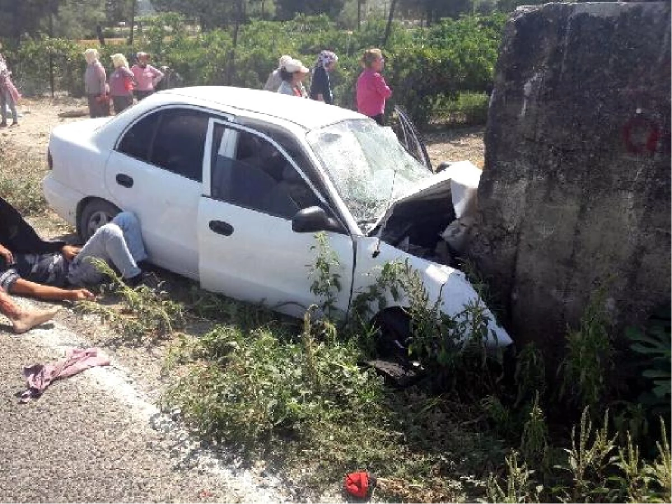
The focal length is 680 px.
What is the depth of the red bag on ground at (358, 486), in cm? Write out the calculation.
Edge pixels: (359, 470), (359, 498)
True size ≈ 13.8 cm
Size in the image = 498 − 470 = 28 px
Depth = focal length × true size / size in the image = 680 × 13.8 / 28 = 335.1 cm
